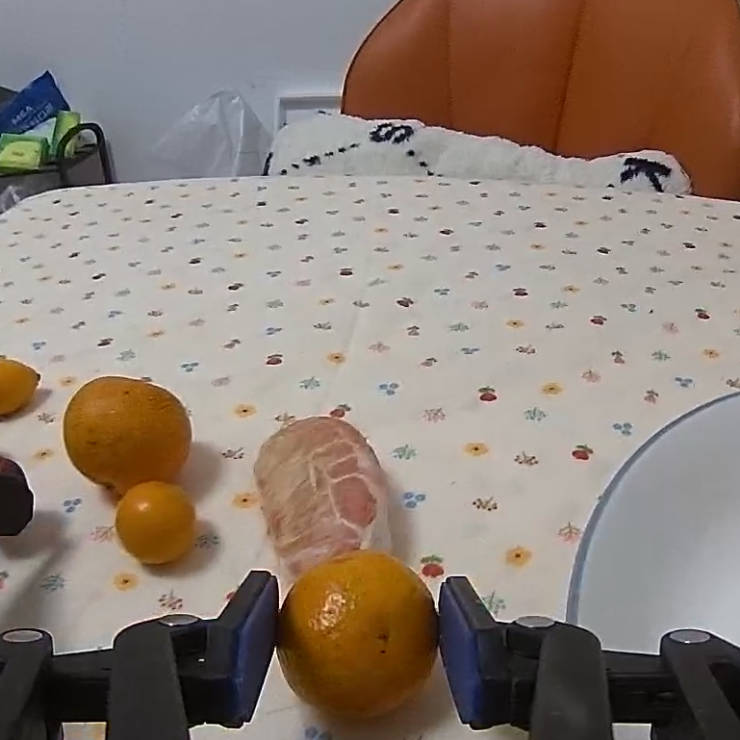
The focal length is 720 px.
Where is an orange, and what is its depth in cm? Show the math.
Location: (354, 622)
Edges: (357, 551), (357, 718)
Apparent size = 718 − 551 = 167 px
Actual size ≈ 3.2 cm
Depth = focal length × actual size ÷ apparent size = 720 × 3.2 ÷ 167 = 13.8 cm
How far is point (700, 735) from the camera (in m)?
0.066
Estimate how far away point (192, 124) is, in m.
1.461
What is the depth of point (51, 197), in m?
0.514
